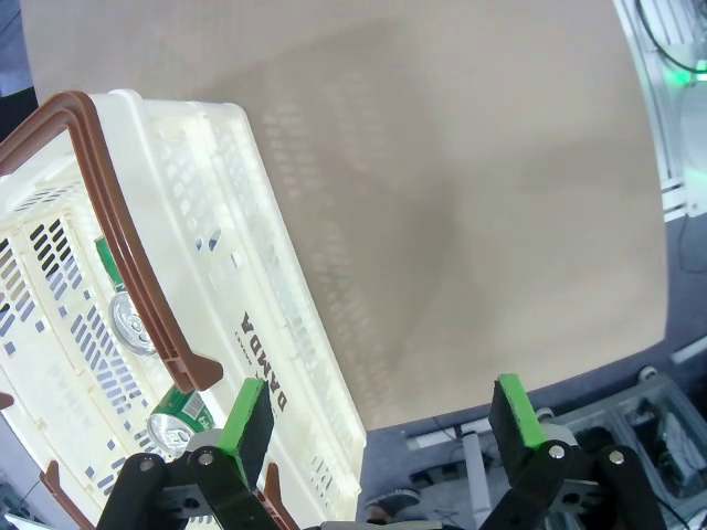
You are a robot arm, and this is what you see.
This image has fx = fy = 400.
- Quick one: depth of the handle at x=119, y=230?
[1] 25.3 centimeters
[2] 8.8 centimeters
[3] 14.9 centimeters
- [3] 14.9 centimeters
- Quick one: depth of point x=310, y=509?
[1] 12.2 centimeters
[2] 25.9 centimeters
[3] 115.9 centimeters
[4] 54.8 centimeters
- [2] 25.9 centimeters
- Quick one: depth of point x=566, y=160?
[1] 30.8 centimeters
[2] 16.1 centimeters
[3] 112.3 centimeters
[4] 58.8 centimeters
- [1] 30.8 centimeters
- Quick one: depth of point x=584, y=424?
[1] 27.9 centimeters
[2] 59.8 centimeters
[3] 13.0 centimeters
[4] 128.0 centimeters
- [4] 128.0 centimeters
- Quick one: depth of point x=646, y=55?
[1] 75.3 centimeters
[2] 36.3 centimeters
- [2] 36.3 centimeters
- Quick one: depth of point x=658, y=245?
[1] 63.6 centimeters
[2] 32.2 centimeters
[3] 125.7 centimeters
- [2] 32.2 centimeters
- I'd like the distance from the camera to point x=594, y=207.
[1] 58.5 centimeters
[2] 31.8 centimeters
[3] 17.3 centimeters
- [2] 31.8 centimeters
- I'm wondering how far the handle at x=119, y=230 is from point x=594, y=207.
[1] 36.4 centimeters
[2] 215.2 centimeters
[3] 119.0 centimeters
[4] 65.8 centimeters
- [1] 36.4 centimeters
